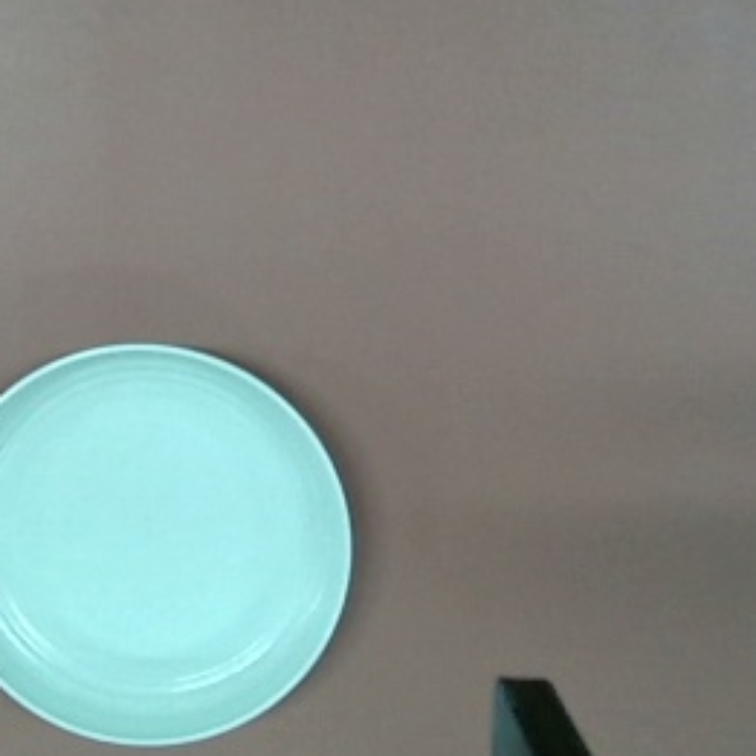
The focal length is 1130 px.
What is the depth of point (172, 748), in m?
0.57
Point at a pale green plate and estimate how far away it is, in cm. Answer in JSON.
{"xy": [140, 514], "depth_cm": 55.6}
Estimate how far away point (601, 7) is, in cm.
52.2
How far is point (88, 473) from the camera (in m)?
0.55
